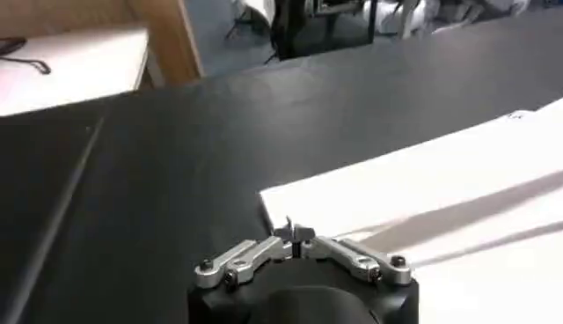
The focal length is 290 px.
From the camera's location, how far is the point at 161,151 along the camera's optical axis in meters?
0.418

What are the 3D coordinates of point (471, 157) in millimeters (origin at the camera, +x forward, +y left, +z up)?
(327, -218, 6)

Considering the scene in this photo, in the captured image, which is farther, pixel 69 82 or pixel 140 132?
pixel 69 82

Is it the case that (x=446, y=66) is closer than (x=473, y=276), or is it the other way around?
(x=473, y=276)

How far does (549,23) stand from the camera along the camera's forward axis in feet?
2.008

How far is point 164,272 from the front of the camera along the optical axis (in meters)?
0.274

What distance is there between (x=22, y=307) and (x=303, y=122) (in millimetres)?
372

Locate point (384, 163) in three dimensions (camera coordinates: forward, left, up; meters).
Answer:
(0.338, -0.123, -0.001)

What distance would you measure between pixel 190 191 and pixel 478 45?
60.9 centimetres

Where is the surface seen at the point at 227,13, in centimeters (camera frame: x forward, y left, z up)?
(415.4, 74.9, 213.4)

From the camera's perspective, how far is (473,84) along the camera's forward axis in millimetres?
467

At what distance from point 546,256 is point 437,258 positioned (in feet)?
0.265

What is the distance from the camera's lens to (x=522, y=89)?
0.442 metres

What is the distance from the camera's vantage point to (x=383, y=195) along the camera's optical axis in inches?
11.76

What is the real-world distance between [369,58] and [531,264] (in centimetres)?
45.8

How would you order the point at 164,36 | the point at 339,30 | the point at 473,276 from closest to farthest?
the point at 473,276, the point at 164,36, the point at 339,30

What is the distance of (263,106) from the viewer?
0.482 m

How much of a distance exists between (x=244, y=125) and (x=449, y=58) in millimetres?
407

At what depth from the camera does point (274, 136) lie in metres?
0.418

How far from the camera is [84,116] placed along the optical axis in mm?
519

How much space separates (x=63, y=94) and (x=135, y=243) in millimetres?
504

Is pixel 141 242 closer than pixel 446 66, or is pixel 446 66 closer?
pixel 141 242

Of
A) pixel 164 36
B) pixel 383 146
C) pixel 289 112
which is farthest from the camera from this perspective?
pixel 164 36
